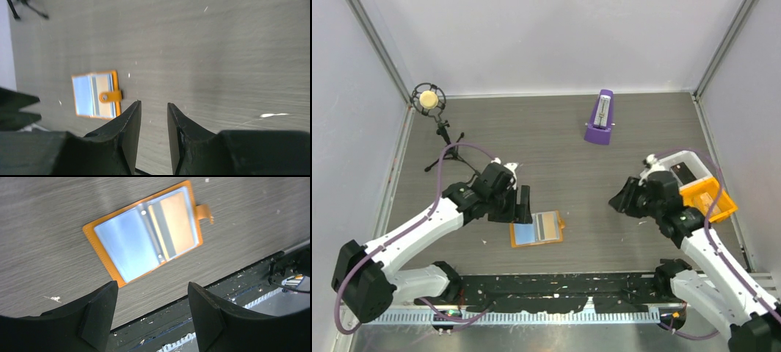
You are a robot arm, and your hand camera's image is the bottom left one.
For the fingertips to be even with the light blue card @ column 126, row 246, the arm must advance 0.078 m.
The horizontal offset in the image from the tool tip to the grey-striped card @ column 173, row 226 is 0.031 m right.
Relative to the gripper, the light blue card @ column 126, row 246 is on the left.
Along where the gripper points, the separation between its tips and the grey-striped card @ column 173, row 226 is 0.109 m.
